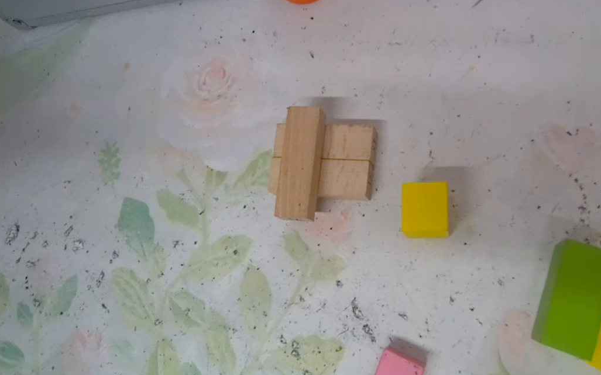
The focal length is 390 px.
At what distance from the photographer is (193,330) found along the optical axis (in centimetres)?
31.4

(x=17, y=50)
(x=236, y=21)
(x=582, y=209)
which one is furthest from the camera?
(x=17, y=50)

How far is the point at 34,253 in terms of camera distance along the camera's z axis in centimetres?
38.9

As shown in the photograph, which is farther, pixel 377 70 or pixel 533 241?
pixel 377 70

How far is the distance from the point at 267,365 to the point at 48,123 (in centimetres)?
29.2

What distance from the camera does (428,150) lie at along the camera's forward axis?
27.6 centimetres

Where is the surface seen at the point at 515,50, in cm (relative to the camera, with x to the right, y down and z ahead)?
(15.7, -9.4, 26.9)

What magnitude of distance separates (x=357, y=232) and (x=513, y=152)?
0.122 meters

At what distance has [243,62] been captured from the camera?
356 mm

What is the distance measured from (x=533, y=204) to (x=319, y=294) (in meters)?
0.162

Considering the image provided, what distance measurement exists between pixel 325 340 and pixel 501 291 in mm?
127

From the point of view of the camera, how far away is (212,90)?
14.18 inches

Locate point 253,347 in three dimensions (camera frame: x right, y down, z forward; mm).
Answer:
(-32, 111, 293)

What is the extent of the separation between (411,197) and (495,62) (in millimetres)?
120

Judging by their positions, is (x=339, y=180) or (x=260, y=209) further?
(x=260, y=209)

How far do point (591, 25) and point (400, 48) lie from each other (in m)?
0.138

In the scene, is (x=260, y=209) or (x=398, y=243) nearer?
(x=398, y=243)

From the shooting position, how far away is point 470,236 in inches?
9.86

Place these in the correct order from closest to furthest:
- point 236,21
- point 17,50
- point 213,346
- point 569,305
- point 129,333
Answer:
point 569,305, point 213,346, point 129,333, point 236,21, point 17,50

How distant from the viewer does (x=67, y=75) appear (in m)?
0.425

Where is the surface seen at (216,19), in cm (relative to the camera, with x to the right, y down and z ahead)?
(-6.5, -13.2, 37.7)

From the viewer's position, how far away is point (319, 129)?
0.284m

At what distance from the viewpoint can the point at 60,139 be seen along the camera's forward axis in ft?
1.343
